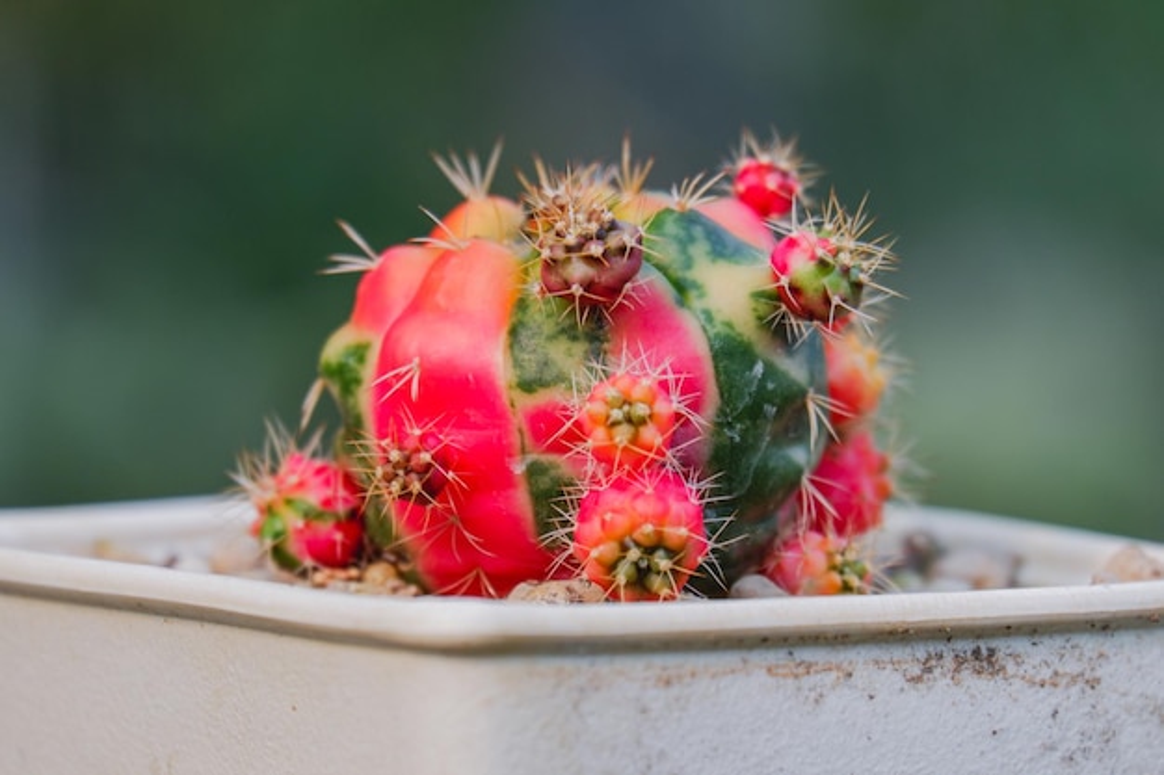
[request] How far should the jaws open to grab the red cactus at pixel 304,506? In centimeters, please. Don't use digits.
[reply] one centimetre
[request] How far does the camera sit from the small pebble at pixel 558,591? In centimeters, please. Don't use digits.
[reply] twenty-two centimetres
